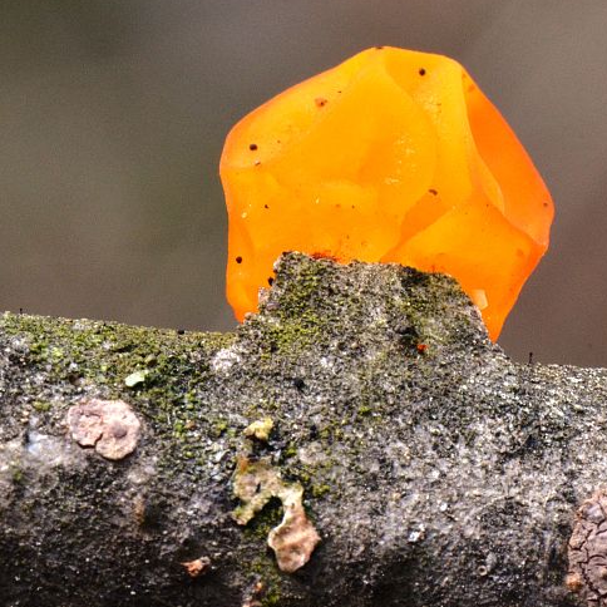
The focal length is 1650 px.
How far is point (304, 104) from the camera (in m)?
0.114
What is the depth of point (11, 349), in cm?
9.5
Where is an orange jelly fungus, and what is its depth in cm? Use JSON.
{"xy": [385, 179], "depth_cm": 11.2}
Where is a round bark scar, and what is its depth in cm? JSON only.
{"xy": [104, 427], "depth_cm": 9.3}
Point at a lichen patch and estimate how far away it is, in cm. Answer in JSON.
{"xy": [295, 516], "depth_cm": 9.3}
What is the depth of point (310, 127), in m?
0.112
